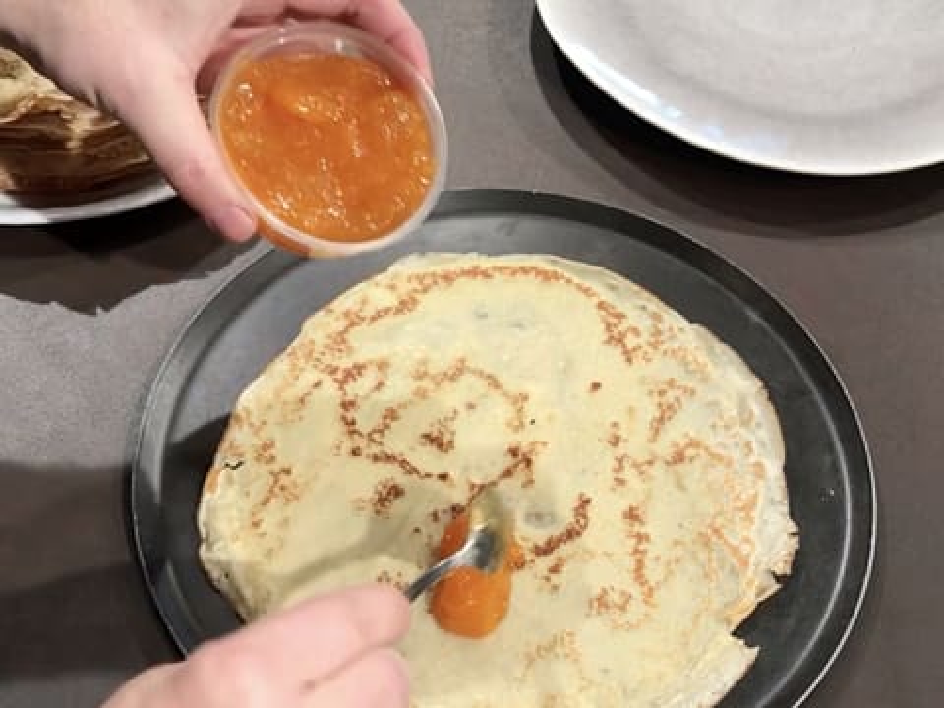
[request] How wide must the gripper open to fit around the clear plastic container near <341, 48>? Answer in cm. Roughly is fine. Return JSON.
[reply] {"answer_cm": 7}
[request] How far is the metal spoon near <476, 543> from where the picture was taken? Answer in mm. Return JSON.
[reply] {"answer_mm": 556}
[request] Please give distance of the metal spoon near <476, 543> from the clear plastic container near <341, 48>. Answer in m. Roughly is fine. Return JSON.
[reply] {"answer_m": 0.17}
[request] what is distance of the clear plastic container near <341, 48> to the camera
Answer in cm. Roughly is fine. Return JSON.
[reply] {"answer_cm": 57}
